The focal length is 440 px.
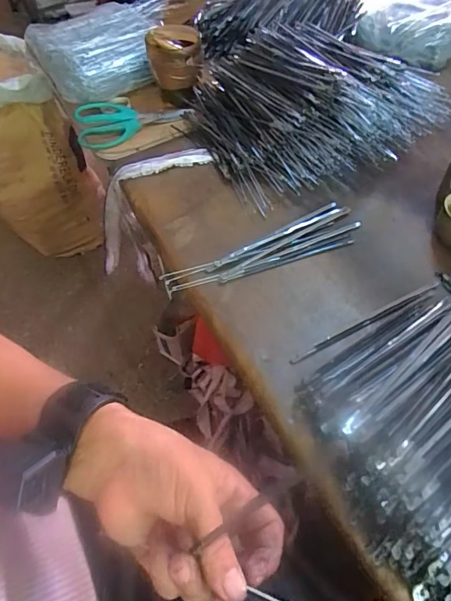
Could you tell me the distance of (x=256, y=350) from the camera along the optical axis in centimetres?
46.7

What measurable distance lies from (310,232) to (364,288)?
9.8 cm

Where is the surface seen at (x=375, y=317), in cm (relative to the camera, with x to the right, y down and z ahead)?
(16.2, 1.6, 47.4)

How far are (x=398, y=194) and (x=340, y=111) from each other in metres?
0.139

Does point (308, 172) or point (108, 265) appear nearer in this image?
point (308, 172)

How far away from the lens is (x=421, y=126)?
0.605 m

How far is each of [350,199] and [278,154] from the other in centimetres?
11.5

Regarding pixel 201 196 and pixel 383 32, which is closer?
pixel 201 196

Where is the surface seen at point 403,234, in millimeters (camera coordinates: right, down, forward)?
(225, -84, 539)

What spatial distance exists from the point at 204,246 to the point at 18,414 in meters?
0.278

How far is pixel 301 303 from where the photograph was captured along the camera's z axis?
490 mm

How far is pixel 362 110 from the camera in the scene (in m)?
0.548

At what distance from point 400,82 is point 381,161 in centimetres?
11.8

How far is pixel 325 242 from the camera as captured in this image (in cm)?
53.3

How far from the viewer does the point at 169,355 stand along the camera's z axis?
1156 mm

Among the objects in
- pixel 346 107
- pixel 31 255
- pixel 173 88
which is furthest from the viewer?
pixel 31 255

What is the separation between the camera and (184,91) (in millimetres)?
655

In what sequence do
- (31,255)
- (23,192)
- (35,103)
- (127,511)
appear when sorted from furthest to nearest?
1. (31,255)
2. (23,192)
3. (35,103)
4. (127,511)

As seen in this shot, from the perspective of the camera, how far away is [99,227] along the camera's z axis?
126.3cm

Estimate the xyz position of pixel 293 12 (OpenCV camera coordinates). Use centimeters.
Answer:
(12.4, -52.1, 71.5)

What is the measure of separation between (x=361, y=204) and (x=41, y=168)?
819 mm

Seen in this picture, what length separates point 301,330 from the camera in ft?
1.547

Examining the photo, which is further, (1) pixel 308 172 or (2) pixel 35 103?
(2) pixel 35 103
